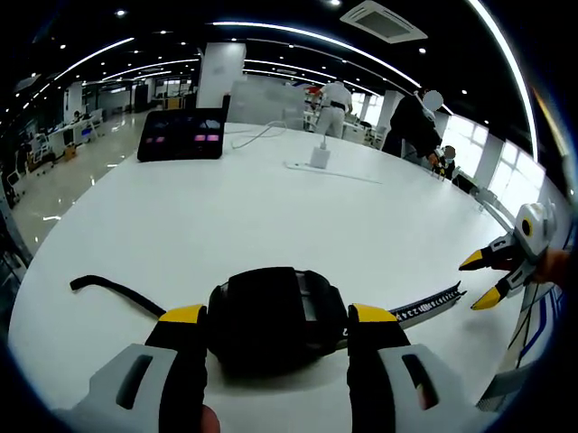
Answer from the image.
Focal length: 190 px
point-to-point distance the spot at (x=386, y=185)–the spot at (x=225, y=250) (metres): 0.516
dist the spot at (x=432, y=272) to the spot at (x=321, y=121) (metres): 2.724
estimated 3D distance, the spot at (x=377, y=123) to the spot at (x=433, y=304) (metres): 6.589
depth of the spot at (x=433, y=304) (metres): 0.172
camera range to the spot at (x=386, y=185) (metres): 0.527
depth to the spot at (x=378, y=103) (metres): 4.947
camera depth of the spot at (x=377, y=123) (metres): 5.123
